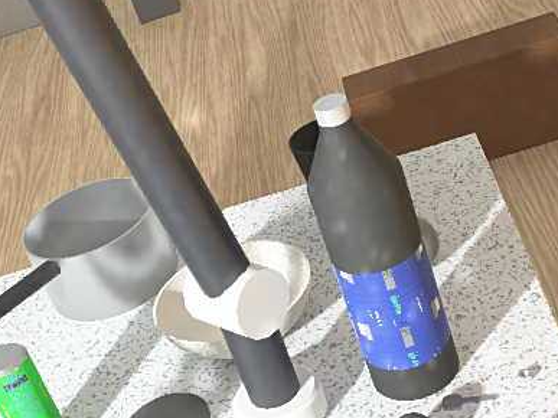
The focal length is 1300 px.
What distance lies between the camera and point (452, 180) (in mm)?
1557

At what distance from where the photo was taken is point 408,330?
1.207 m

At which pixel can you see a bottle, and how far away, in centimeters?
(379,257), 116.3 centimeters

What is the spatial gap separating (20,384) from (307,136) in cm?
48.5

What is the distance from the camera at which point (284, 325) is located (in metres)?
1.345

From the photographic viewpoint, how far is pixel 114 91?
1039mm

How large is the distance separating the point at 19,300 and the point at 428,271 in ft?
1.605

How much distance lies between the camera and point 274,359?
48.15 inches

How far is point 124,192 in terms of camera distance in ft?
5.321

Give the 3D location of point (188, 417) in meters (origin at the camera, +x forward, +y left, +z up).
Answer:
(1.325, 0.093, -0.214)

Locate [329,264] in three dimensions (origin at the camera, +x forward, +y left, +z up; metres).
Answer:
(1.487, -0.058, -0.064)

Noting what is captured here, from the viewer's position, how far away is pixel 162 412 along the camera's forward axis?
134.4 centimetres

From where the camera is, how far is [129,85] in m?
1.043
